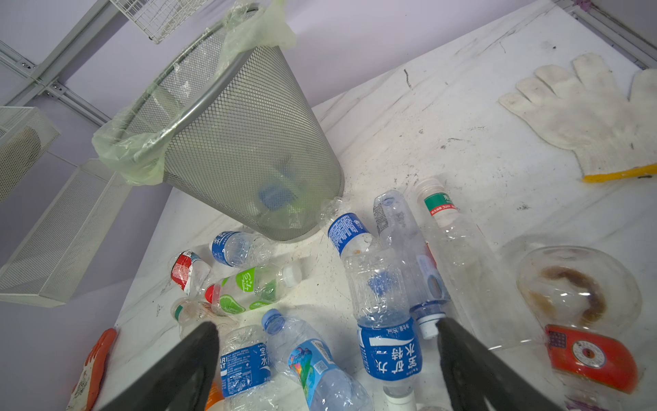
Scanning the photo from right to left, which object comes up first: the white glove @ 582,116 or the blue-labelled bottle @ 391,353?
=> the white glove
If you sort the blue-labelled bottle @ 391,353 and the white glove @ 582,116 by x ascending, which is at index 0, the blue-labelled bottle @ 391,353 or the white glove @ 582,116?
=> the blue-labelled bottle
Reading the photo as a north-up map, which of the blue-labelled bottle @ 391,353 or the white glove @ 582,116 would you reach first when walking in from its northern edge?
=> the white glove
